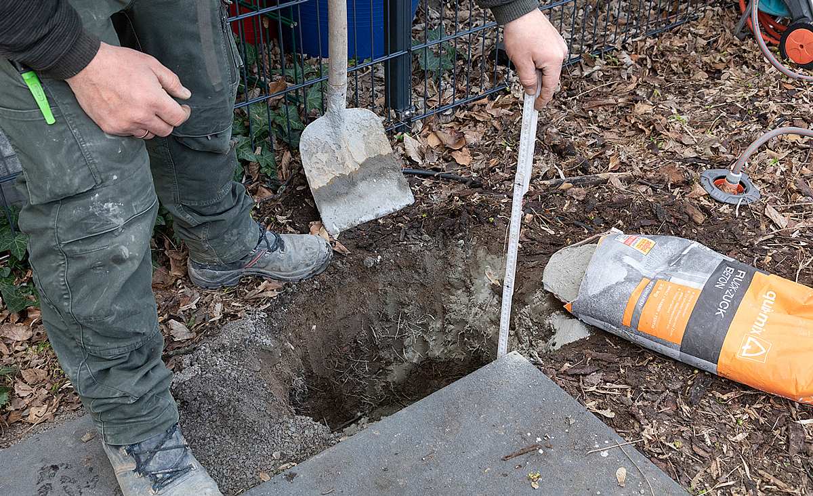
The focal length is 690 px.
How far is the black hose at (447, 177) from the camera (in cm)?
329.7
